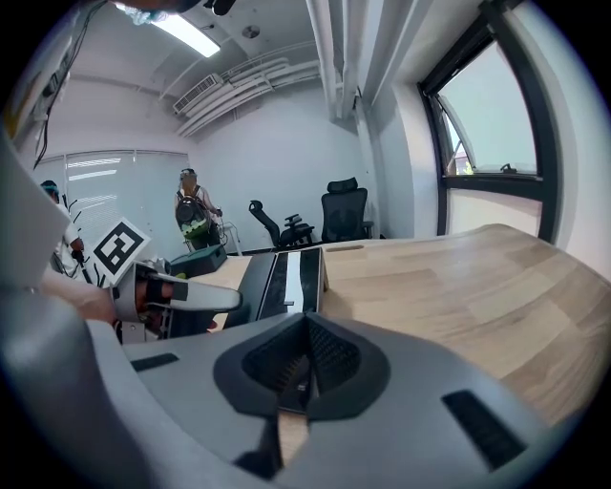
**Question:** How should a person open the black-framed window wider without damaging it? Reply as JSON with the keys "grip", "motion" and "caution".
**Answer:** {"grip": "hold the frame or its handle, not the glass", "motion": "push the pane slowly outward", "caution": "stop if it resists and keep fingers clear of the hinges"}

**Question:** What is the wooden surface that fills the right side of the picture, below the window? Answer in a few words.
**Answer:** A light wood tabletop

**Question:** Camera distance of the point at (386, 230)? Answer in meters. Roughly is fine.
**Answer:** about 1.9m

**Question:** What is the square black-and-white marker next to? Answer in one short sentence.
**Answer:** It is next to the other gripper, on the left side of the picture.

